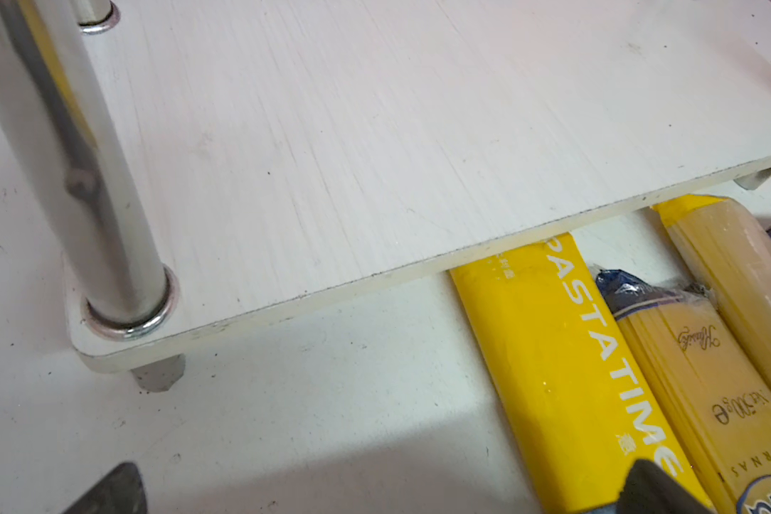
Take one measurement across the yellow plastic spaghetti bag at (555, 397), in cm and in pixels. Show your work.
True size ≈ 7.4 cm
Edges: (508, 419), (635, 362)
Apparent size = √((635 − 508)² + (419 − 362)²) = 139 px
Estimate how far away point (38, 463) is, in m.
0.19
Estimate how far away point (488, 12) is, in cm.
33.6
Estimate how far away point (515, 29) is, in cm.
33.1
